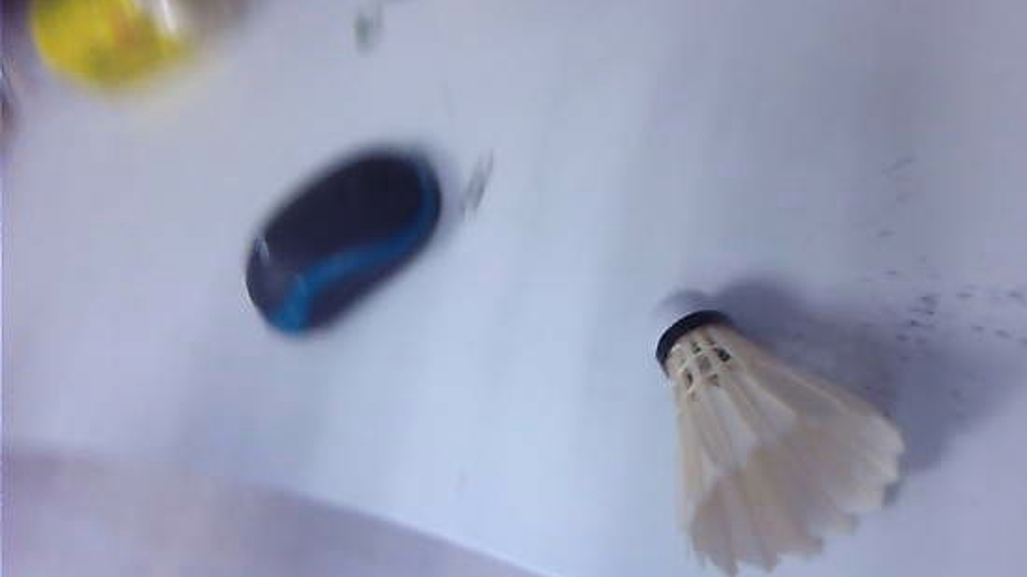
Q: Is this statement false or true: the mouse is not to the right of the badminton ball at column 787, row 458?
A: true
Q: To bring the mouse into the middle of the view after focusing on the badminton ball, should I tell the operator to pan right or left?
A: left
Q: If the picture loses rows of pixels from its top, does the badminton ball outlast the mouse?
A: yes
